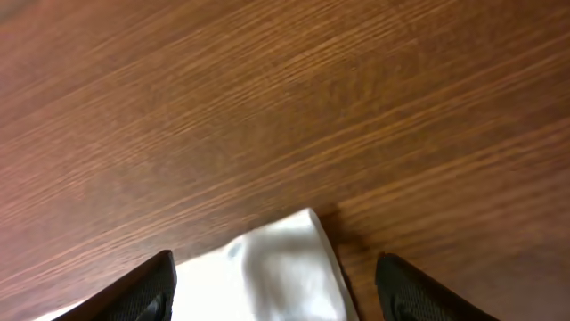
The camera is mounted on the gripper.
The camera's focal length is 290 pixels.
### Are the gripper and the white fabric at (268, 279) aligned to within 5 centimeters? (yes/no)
Yes

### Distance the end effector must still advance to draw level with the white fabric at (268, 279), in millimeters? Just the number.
13

